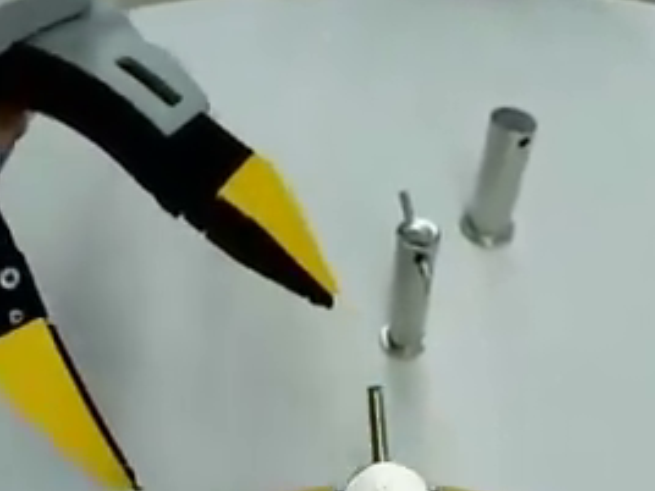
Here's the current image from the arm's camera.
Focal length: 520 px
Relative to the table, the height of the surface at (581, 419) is 0.000 m.
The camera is 0.178 m above the table.
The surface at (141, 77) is 0.104 m above the table.
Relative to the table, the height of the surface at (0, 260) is 0.096 m.
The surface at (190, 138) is 0.091 m above the table.
